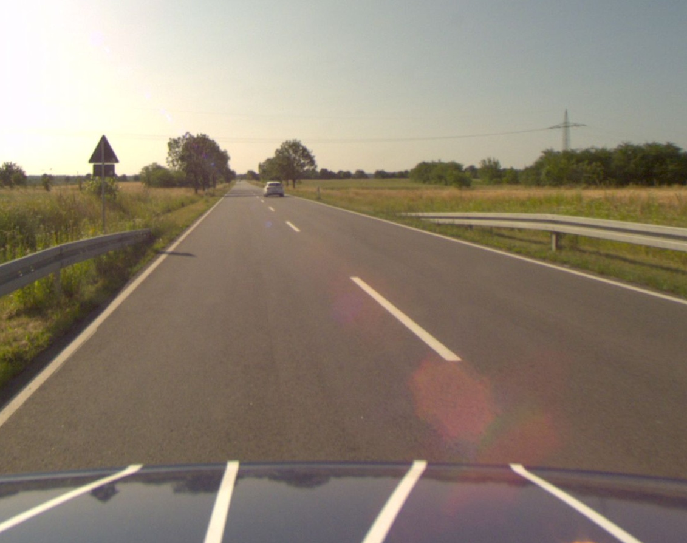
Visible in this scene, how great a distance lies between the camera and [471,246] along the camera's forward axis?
43.9ft

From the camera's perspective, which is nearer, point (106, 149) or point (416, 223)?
point (106, 149)

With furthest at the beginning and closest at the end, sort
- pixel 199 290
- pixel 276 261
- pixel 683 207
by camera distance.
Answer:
1. pixel 683 207
2. pixel 276 261
3. pixel 199 290

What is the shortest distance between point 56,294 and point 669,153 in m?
87.0

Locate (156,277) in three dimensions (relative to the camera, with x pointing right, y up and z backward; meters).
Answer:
(-3.32, -0.14, -9.35)

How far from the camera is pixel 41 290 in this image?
21.4 feet

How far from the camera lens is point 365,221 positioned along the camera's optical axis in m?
20.5

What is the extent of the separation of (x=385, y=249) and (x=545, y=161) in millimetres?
75514

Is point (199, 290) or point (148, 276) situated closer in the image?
point (199, 290)

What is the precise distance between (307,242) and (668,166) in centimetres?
7660

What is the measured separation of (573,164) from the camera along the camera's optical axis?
67758mm

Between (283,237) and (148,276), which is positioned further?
(283,237)

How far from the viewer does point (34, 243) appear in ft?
36.2

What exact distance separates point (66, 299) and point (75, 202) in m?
11.0

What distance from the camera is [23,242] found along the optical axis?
10832 mm

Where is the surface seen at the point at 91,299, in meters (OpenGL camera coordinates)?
(-3.56, -0.43, -7.35)

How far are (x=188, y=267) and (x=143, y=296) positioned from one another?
265cm

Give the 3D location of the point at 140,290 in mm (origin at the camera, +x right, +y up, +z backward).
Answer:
(-3248, -329, -8425)

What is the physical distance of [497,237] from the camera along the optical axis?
14185 mm

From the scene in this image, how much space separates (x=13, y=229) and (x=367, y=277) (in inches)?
310

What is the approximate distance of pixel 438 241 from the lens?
1439cm

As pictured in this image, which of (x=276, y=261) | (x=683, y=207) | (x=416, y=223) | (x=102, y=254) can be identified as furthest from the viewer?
(x=683, y=207)

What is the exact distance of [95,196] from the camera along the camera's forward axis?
68.7 ft
